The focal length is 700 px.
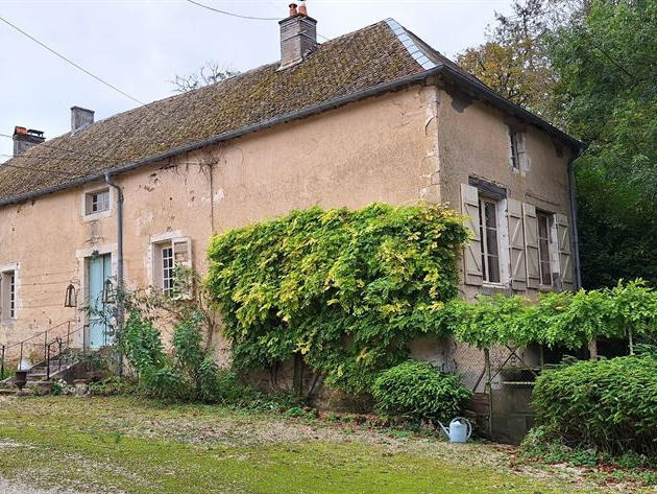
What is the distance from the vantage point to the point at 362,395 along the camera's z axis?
1077 centimetres

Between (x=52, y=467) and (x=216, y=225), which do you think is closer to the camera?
(x=52, y=467)

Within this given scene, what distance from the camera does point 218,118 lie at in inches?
571

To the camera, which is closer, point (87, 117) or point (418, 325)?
point (418, 325)

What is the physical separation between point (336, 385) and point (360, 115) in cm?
443

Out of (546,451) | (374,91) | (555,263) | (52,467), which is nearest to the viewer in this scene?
(52,467)

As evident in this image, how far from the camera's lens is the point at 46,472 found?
20.7ft

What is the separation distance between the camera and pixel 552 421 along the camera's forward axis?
7844 mm

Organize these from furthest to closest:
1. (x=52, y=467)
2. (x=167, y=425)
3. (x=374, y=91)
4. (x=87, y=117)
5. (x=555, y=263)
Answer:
1. (x=87, y=117)
2. (x=555, y=263)
3. (x=374, y=91)
4. (x=167, y=425)
5. (x=52, y=467)

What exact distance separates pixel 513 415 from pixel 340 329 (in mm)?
2923

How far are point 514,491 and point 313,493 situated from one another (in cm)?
175

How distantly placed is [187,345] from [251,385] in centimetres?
142

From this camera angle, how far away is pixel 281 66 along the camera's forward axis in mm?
15102

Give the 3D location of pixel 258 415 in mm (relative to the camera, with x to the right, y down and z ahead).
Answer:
(-1090, 2599, 10875)

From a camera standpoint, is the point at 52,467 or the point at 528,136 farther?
the point at 528,136

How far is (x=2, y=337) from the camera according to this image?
17.6m

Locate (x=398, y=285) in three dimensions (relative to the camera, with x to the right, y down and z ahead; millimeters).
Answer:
(1015, 556, 10133)

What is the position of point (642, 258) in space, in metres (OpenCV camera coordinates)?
(6.43, 0.23, 14.38)

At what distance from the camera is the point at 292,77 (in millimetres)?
14164

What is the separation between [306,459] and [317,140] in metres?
6.33

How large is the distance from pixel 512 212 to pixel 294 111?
4.22m

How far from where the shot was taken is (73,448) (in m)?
7.47

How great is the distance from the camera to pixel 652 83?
40.7ft
